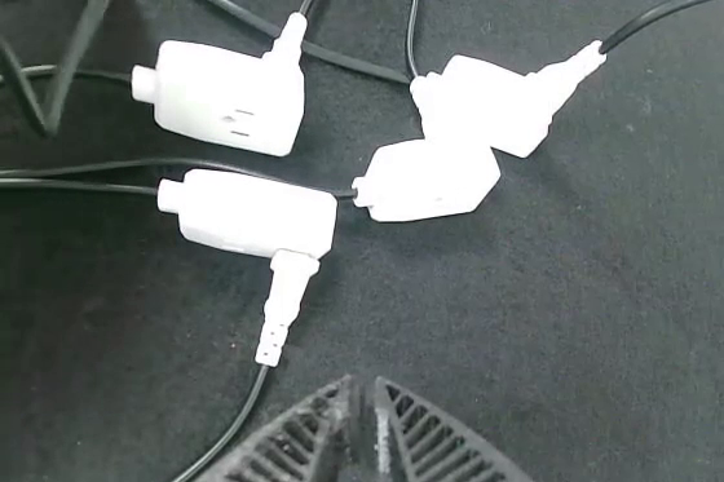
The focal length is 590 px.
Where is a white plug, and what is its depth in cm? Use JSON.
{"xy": [216, 96], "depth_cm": 19.2}
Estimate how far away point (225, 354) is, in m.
0.195
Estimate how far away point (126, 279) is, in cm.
19.0
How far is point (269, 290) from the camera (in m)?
0.206
